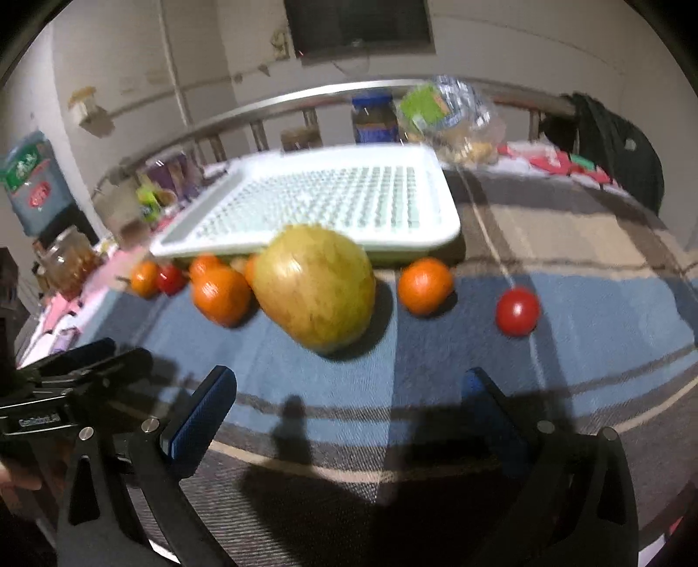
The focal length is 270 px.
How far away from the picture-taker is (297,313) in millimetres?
130

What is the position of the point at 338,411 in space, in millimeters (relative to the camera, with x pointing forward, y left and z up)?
(136, 5, -65)

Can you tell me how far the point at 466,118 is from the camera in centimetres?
32.4

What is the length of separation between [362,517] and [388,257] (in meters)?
0.178

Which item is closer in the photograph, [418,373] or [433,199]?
[418,373]

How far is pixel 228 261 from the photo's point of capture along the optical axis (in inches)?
8.61

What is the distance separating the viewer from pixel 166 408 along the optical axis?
14.2cm

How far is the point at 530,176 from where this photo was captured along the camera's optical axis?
0.329m

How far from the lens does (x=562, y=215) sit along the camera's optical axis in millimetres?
237

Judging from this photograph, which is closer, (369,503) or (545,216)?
(369,503)

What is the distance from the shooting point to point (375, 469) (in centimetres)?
10.9

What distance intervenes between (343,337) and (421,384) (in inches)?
2.02

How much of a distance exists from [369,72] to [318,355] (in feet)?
5.357

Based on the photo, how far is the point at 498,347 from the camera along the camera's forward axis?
14.6 cm

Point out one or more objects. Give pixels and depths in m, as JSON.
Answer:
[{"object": "small smooth red cherry tomato", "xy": [517, 312], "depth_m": 0.138}, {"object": "large yellow-green speckled pear-shaped fruit", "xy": [316, 286], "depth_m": 0.129}]

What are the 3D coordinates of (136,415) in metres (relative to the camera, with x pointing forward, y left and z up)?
(0.136, 0.154, -0.092)

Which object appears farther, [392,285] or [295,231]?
[392,285]

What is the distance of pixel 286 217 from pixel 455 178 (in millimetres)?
234
